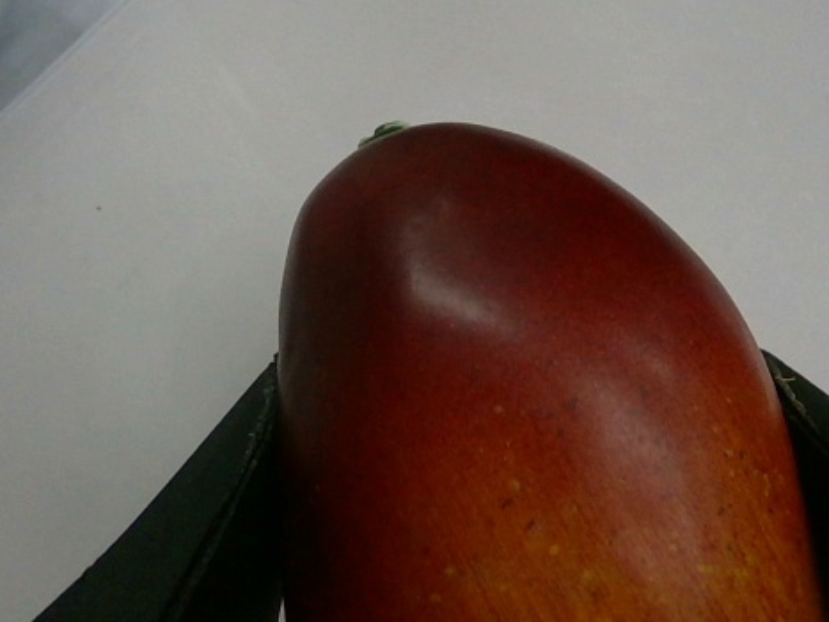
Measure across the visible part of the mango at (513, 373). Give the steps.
Actual size ≈ 5.6 cm
Edges: (277, 373), (769, 373)
Size in the image = 769 − 277 = 492 px
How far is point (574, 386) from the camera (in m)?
0.069
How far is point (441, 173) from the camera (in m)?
0.085
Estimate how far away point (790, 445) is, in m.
0.084
